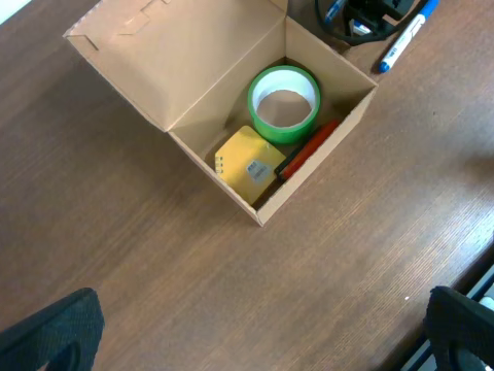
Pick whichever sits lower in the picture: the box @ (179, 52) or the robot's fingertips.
the robot's fingertips
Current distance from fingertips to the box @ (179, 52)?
35.0 cm
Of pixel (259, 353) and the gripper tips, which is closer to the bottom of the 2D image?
pixel (259, 353)
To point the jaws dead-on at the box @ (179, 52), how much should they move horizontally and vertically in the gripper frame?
left: 10.0 cm, up: 4.3 cm
